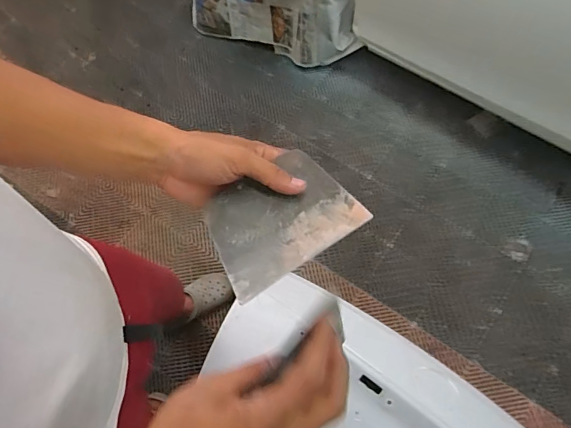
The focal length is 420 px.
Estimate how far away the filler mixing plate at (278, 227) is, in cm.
39.4
